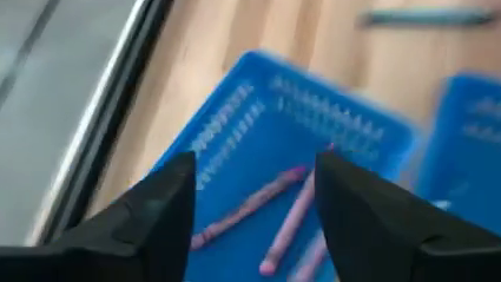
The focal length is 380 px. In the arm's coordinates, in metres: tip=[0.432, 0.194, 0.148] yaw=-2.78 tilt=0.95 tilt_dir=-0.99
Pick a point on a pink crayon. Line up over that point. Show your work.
Pink crayon: pixel (292, 176)
Going straight down, the gripper lands at: (311, 260)
Gap right in the image: about -0.005 m
Gap up in the image: about 0.053 m
Image right, in the arm's axes = (cos(yaw), sin(yaw)) = (cos(-2.78), sin(-2.78)) = (-0.935, -0.354)
Image up, in the arm's axes = (-sin(yaw), cos(yaw)) = (0.354, -0.935)
Move = gap right * image right + gap up * image up = -0.005 * (-0.935, -0.354) + 0.053 * (0.354, -0.935) = (0.023, -0.048) m
Goal = tip + move = (0.432, 0.194) + (0.023, -0.048) = (0.455, 0.146) m
Length of the move = sqrt(0.023^2 + (-0.048)^2) = 0.053 m
Lined up to begin with (within 0.02 m)? 0.053 >= 0.02, so no
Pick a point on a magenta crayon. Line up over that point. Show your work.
Magenta crayon: pixel (303, 276)
Going straight down, the gripper lands at: (311, 260)
Gap right in the image: about -0.005 m
Gap up in the image: about -0.008 m
Image right, in the arm's axes = (cos(yaw), sin(yaw)) = (cos(-2.78), sin(-2.78)) = (-0.935, -0.354)
Image up, in the arm's axes = (-sin(yaw), cos(yaw)) = (0.354, -0.935)
Move = gap right * image right + gap up * image up = -0.005 * (-0.935, -0.354) + (-0.008) * (0.354, -0.935) = (0.002, 0.009) m
Goal = tip + move = (0.432, 0.194) + (0.002, 0.009) = (0.434, 0.203) m
Length of the move = sqrt(0.002^2 + 0.009^2) = 0.009 m
Lined up to begin with (within 0.02 m)? 0.009 < 0.02, so yes
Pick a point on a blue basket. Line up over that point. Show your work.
Blue basket: pixel (274, 113)
Going straight down, the gripper lands at: (311, 260)
Gap right in the image: about -0.014 m
Gap up in the image: about 0.101 m
Image right, in the arm's axes = (cos(yaw), sin(yaw)) = (cos(-2.78), sin(-2.78)) = (-0.935, -0.354)
Image up, in the arm's axes = (-sin(yaw), cos(yaw)) = (0.354, -0.935)
Move = gap right * image right + gap up * image up = -0.014 * (-0.935, -0.354) + 0.101 * (0.354, -0.935) = (0.049, -0.089) m
Goal = tip + move = (0.432, 0.194) + (0.049, -0.089) = (0.481, 0.105) m
Length of the move = sqrt(0.049^2 + (-0.089)^2) = 0.102 m
Lined up to begin with (within 0.02 m)? 0.102 >= 0.02, so no
